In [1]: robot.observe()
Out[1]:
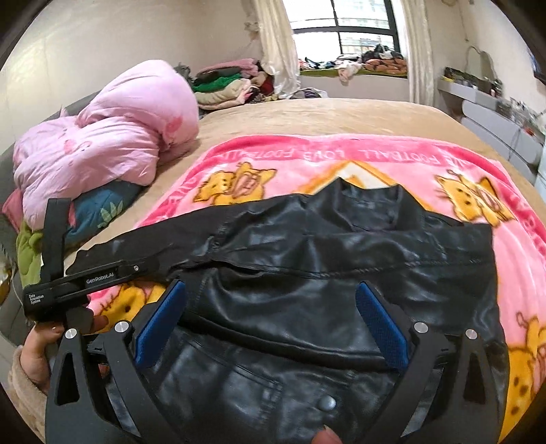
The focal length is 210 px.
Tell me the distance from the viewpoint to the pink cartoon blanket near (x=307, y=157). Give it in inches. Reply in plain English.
The camera is 20.9 inches from the pink cartoon blanket near (x=307, y=157).

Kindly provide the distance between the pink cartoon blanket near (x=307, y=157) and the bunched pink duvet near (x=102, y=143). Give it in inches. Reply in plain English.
It comes to 23.5 inches.

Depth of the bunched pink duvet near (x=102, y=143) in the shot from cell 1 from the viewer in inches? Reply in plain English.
16.7 inches.

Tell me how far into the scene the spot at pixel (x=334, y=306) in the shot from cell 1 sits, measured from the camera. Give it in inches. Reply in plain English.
Estimated at 8.0 inches.

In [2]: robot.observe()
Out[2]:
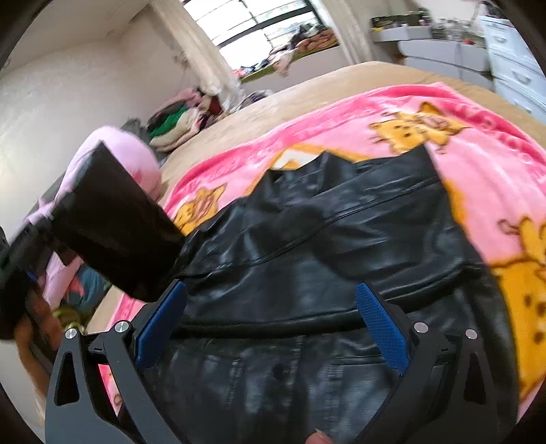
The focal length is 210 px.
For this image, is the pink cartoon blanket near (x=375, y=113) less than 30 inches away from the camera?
yes

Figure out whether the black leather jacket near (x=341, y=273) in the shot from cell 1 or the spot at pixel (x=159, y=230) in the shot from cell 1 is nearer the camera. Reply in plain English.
The black leather jacket near (x=341, y=273) in the shot from cell 1 sits closer.

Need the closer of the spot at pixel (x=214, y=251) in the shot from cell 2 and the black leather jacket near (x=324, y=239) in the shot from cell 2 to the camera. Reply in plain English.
The black leather jacket near (x=324, y=239) in the shot from cell 2, by the look of it.

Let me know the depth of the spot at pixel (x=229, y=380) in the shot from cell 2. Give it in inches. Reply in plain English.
Roughly 6.7 inches.

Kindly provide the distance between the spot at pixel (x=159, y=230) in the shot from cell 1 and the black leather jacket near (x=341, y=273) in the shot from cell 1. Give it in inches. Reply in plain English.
13.3 inches

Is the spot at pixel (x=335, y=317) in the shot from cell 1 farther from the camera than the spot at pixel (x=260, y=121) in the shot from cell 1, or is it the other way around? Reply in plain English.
It's the spot at pixel (x=260, y=121) in the shot from cell 1.

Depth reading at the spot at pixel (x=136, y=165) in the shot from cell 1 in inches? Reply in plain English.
It's about 21.5 inches away.

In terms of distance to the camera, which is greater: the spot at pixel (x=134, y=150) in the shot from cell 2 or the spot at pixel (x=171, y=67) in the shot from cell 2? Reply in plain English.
I'd go with the spot at pixel (x=171, y=67) in the shot from cell 2.

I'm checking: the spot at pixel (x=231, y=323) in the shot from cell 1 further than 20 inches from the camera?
no

